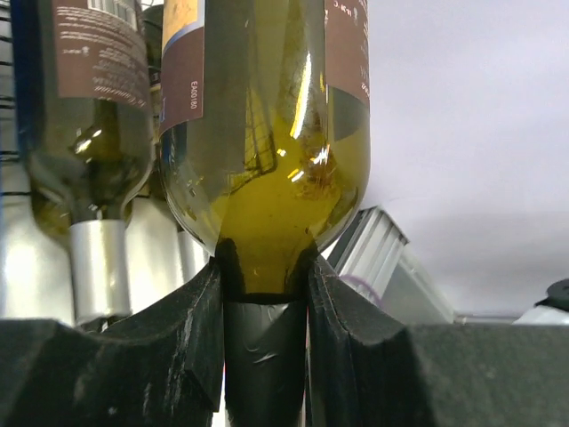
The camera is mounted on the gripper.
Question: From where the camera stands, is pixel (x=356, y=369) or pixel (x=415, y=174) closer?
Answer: Pixel (x=356, y=369).

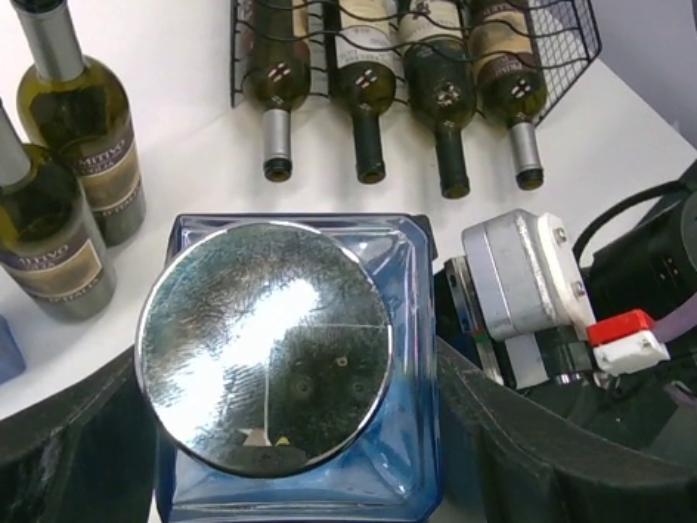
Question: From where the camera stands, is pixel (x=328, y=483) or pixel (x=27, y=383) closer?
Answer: Pixel (x=328, y=483).

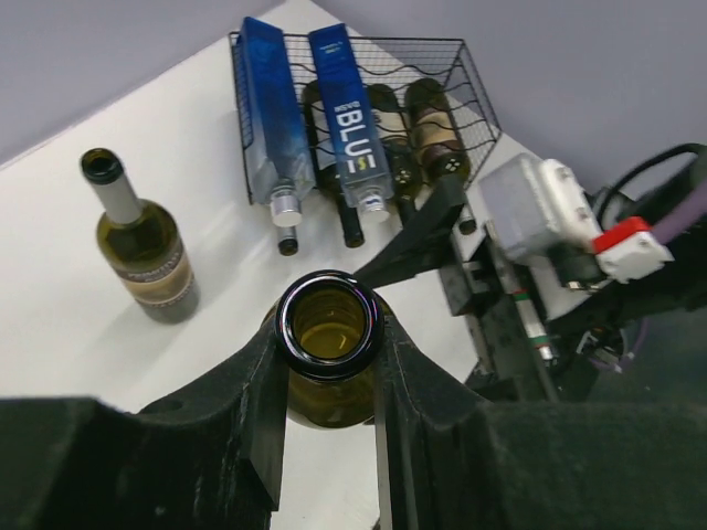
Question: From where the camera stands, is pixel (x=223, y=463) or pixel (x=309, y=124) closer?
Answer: Pixel (x=223, y=463).

